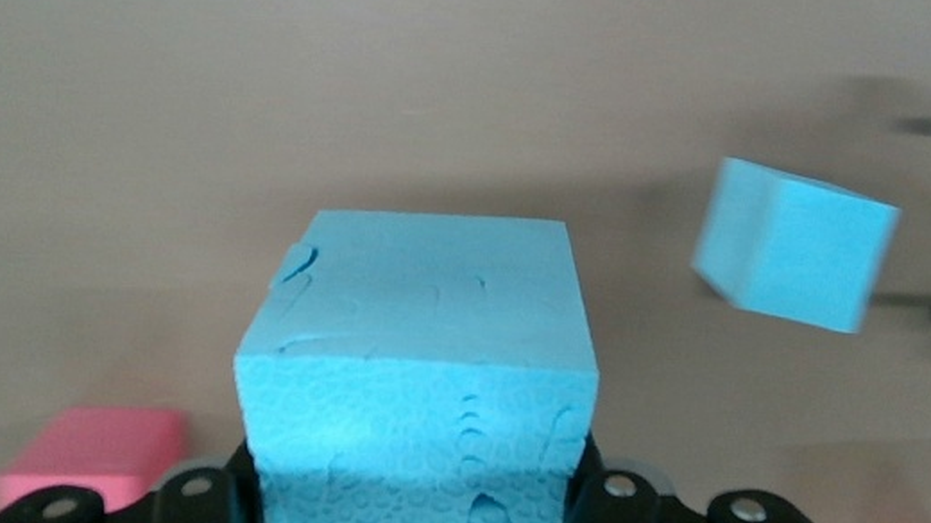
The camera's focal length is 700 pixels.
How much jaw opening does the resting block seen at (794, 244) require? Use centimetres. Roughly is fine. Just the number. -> 8
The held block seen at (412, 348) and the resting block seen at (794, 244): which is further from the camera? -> resting block
